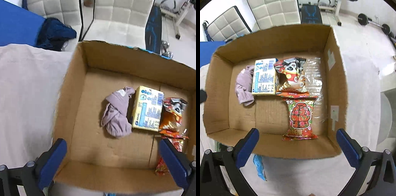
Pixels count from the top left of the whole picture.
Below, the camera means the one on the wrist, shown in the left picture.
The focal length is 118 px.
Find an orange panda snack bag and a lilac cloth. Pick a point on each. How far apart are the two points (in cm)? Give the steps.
Orange panda snack bag: pixel (172, 115), depth ≈ 24.5 cm
Lilac cloth: pixel (117, 113), depth ≈ 25.1 cm
Difference across the image ≈ 12.9 cm
Depth difference = 25.1 − 24.5 = 0.6 cm
Total distance = √(difference across the image² + depth difference²) = √(12.9² + 0.6²) = 12.9 cm
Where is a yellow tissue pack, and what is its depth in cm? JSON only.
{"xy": [148, 109], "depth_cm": 24.7}
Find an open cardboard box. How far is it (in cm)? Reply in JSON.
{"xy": [77, 121], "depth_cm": 26.6}
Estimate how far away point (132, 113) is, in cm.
27.4
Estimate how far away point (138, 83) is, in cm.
29.7
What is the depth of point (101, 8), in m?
0.614
